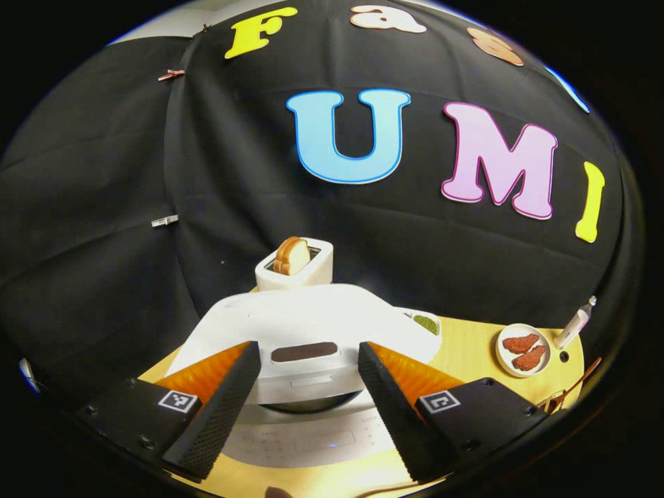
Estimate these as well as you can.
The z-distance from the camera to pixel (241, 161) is 59.0 cm.
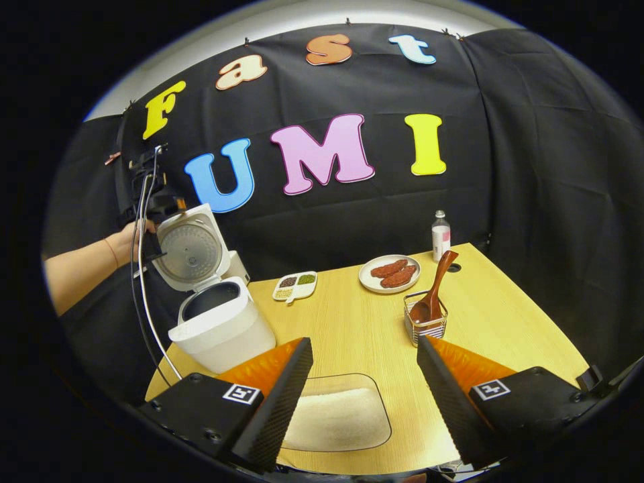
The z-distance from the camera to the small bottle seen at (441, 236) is 61.5 cm.
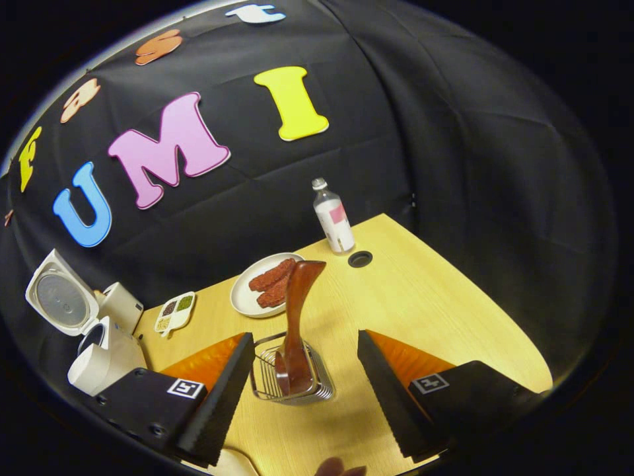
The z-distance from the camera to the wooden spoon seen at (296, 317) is 20.2 cm.
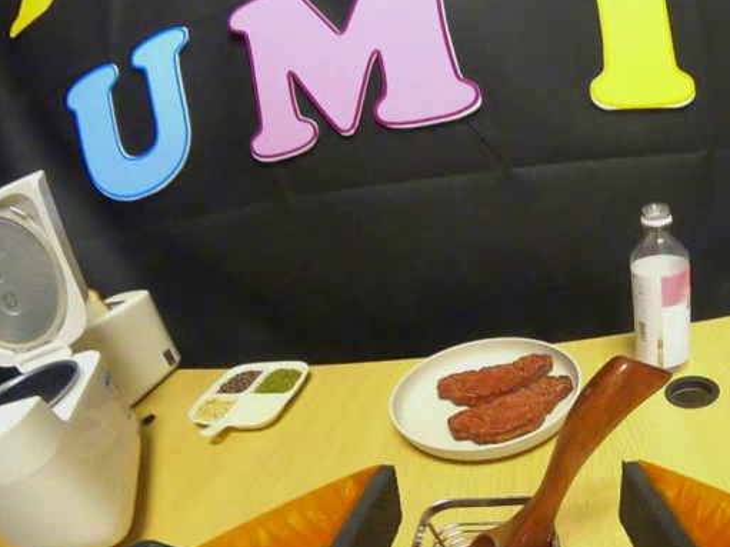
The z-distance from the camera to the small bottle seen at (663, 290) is 36.6 cm.
